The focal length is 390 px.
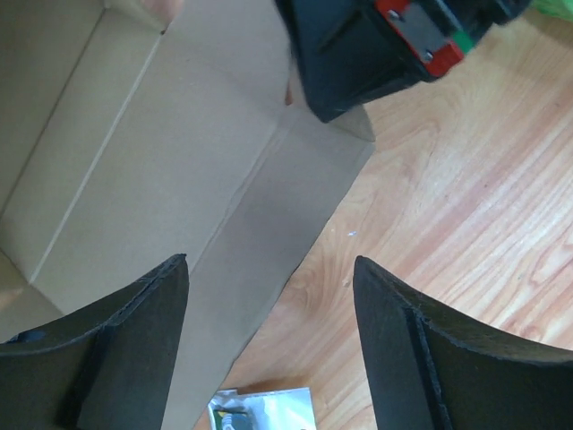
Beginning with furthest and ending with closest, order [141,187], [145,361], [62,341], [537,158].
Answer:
[141,187] → [537,158] → [145,361] → [62,341]

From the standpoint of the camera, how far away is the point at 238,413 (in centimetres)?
22.1

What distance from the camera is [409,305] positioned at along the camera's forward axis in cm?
9.9

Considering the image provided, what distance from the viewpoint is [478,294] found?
0.206 metres

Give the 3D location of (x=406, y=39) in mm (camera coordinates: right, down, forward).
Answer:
(24, -36, 79)

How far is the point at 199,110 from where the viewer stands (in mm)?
213

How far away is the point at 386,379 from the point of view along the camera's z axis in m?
0.107

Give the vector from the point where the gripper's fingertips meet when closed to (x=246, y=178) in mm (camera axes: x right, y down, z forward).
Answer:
(-15, -38, 53)

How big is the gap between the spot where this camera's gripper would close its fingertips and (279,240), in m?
0.045

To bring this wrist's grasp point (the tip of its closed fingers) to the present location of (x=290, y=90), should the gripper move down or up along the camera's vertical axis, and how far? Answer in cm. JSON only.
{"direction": "up", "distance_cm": 8.2}

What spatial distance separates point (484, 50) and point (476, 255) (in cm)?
10.6

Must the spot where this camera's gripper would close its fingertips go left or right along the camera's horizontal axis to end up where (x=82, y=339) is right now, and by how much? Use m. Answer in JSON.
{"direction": "left", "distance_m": 0.031}

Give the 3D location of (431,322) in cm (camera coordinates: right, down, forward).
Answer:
(3.3, 2.4, 8.9)

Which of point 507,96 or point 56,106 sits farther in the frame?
point 56,106

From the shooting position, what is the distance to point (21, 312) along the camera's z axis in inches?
8.66

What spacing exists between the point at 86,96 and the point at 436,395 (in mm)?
243

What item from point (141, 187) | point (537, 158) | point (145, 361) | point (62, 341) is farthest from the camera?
point (141, 187)

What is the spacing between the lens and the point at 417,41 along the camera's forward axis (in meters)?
0.078

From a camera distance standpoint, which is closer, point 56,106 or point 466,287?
point 466,287

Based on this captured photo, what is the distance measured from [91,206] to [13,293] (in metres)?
0.074

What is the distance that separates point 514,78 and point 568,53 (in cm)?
2.7

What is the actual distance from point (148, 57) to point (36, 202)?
117 millimetres

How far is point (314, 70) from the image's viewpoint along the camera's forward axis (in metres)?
0.138

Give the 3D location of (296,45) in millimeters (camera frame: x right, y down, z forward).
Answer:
(3, -59, 135)

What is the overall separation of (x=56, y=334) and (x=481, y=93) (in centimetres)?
21.2

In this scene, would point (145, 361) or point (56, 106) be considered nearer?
point (145, 361)

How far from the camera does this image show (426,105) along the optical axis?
206mm
